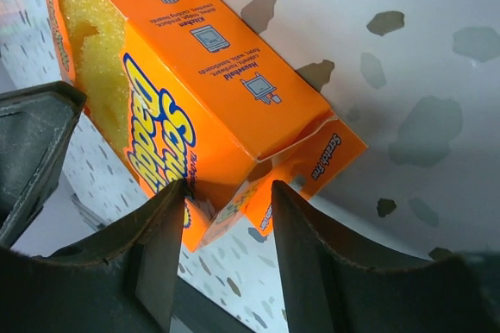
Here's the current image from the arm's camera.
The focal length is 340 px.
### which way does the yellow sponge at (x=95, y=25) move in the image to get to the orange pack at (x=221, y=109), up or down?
down

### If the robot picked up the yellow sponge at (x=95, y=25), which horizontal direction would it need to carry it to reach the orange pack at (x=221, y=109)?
right

